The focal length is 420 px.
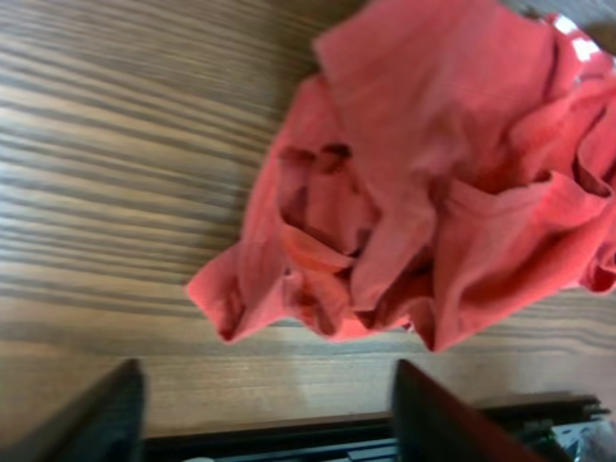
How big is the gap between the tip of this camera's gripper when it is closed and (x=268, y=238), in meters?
0.10

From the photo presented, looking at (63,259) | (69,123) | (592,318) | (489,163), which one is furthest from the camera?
(592,318)

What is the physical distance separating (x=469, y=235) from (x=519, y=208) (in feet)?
0.08

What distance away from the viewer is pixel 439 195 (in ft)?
0.60

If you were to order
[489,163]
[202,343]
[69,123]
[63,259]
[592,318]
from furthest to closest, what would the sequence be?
[592,318] → [202,343] → [489,163] → [63,259] → [69,123]

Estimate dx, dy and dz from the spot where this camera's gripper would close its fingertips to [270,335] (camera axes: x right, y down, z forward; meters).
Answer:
(-0.014, 0.030, 0.159)

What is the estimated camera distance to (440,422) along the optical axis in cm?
7.2

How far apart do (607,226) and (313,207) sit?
0.16 metres

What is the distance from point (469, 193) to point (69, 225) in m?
0.17

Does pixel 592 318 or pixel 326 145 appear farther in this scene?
pixel 592 318

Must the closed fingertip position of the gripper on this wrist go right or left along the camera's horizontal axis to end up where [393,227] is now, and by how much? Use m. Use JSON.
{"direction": "right", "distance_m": 0.045}

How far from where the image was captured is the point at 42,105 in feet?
0.46

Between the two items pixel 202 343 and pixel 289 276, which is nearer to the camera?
pixel 289 276

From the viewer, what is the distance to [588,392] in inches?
19.92

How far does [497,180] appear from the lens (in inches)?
7.72

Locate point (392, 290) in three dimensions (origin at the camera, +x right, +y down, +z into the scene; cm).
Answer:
(4.0, 2.9, 20.8)

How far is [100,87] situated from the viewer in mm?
143

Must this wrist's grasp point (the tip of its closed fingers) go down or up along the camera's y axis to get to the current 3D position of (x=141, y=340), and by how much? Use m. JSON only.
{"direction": "down", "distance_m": 0.026}

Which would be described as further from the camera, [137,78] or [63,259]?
[63,259]

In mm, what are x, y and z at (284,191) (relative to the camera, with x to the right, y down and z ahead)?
(-11, -17, 183)

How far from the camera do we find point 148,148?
0.16m

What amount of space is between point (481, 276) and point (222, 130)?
139 millimetres

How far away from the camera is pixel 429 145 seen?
169 millimetres

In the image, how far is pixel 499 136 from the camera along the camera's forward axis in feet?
0.63

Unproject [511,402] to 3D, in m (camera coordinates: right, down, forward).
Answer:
(0.209, 0.177, 0.447)

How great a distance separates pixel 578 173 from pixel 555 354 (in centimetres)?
26.1

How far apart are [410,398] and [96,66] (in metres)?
0.14
